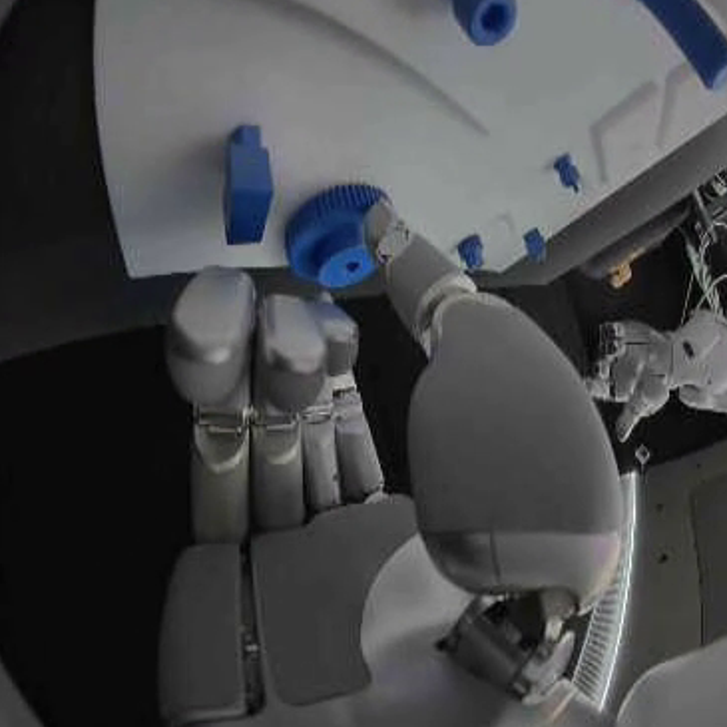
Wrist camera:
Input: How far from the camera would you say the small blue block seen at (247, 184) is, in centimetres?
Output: 6.4 centimetres
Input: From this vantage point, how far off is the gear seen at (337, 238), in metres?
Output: 0.121 metres
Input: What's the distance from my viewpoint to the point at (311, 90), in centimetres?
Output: 6.6 centimetres
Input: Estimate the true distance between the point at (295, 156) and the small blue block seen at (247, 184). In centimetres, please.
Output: 3.4 centimetres
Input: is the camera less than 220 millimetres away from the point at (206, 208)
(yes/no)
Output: Yes
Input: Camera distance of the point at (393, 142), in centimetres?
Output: 9.6 centimetres
